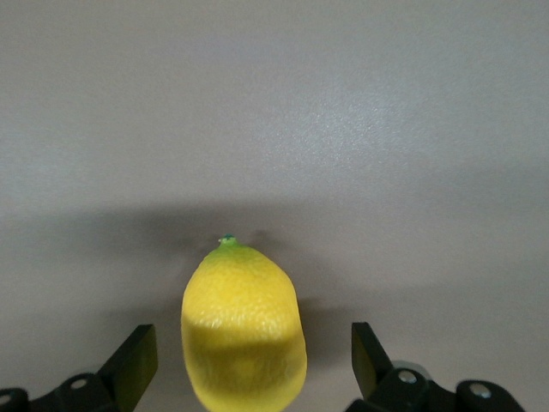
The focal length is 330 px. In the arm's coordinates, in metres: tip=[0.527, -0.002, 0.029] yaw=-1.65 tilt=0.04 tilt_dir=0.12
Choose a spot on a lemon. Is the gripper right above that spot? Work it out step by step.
Lemon: at (244, 355)
Going straight down, the gripper lands at: (254, 328)
Error right in the picture ≈ -0.003 m
Error up in the picture ≈ 0.000 m
Picture right, in the arm's axes = (cos(yaw), sin(yaw)) = (cos(-1.65), sin(-1.65)) = (-0.079, -0.997)
Picture up, in the arm's axes = (-sin(yaw), cos(yaw)) = (0.997, -0.079)
Move = error right * picture right + error up * picture up = -0.003 * (-0.079, -0.997) + 0.000 * (0.997, -0.079) = (0.000, 0.003) m
Goal = tip + move = (0.527, -0.002) + (0.000, 0.003) = (0.527, 0.001) m
Length of the move = sqrt(0.000^2 + 0.003^2) = 0.003 m
Lined up (within 0.02 m)? 0.003 < 0.02, so yes
